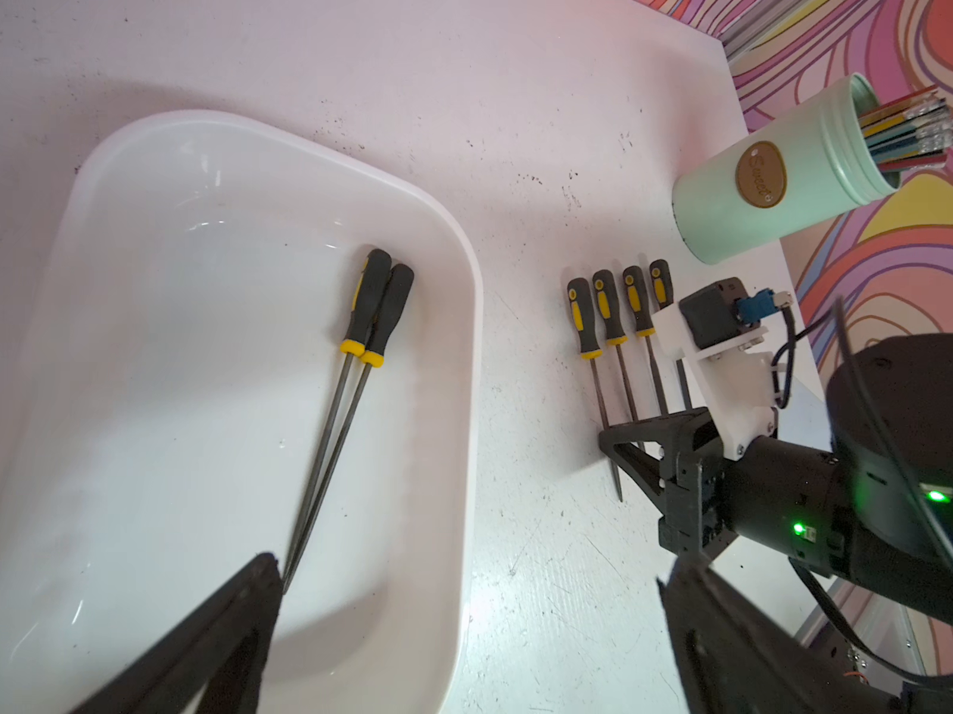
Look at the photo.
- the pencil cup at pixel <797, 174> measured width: 3.8 in
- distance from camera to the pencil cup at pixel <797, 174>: 13.9 in
